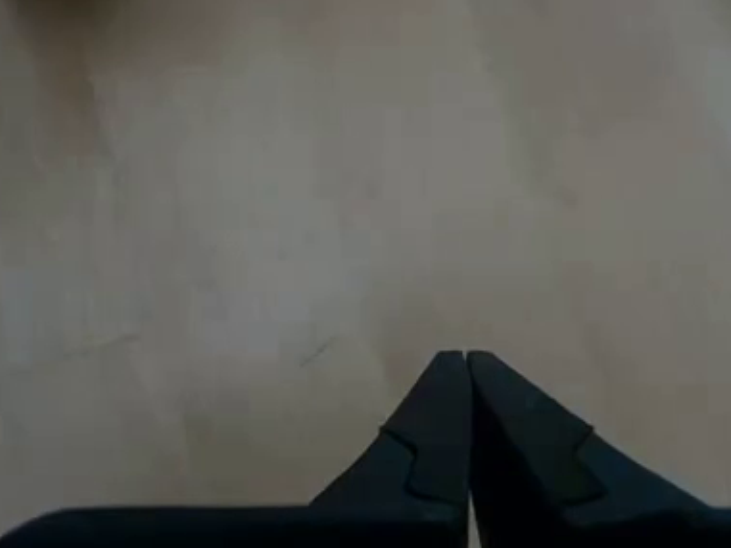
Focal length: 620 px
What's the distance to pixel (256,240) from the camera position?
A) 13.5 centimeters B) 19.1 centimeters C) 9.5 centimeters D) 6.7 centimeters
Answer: A)
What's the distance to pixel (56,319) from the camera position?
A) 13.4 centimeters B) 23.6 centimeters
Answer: A)
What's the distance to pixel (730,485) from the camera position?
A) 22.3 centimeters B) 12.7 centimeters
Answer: B)
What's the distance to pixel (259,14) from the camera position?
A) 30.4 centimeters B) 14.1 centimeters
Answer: B)
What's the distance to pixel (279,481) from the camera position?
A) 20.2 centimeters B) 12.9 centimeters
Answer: B)
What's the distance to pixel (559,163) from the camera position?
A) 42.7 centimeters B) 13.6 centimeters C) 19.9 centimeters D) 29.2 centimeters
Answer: B)
